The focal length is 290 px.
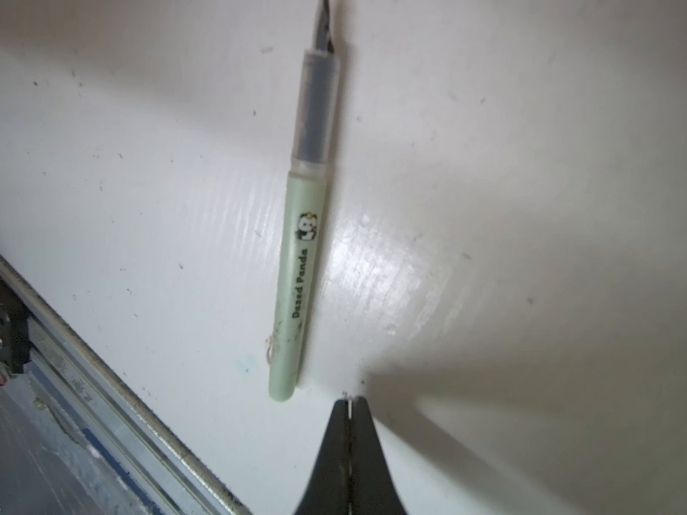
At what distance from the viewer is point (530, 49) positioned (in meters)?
0.06

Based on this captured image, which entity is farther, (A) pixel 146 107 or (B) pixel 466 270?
(A) pixel 146 107

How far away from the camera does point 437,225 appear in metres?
0.08

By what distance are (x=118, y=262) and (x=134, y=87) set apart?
82mm

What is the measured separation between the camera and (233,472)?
0.501ft

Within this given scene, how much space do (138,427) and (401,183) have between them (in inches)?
8.44

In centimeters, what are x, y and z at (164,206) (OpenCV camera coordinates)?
(-7.7, -2.1, 12.6)

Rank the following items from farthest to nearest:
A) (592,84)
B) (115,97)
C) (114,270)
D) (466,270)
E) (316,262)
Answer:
1. (114,270)
2. (115,97)
3. (316,262)
4. (466,270)
5. (592,84)

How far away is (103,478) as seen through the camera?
0.714ft

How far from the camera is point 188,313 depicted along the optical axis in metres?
0.14

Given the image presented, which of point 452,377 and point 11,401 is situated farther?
point 11,401

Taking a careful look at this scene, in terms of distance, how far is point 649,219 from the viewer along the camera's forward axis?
6.0cm

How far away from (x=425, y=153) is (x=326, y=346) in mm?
71

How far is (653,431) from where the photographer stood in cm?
6.9

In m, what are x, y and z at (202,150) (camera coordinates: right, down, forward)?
(-0.053, -0.038, 0.109)

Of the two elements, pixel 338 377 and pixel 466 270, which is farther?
pixel 338 377

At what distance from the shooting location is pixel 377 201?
0.278ft

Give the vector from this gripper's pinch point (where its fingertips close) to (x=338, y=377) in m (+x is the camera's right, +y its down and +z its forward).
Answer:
(-0.003, -0.007, 0.013)

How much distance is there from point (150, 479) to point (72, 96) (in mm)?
211

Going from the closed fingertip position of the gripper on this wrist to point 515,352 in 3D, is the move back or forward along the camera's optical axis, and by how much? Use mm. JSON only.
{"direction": "back", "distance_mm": 17}

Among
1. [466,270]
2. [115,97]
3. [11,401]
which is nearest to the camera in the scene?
[466,270]

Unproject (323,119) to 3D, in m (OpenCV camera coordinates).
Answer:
(-0.005, -0.036, 0.081)

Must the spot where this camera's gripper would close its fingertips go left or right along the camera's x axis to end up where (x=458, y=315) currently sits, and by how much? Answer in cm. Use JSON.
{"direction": "right", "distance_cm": 3.2}

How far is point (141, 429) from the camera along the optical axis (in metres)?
0.18

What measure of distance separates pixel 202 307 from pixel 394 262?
3.62 inches

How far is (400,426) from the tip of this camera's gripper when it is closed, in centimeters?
2.1

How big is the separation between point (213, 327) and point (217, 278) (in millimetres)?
23
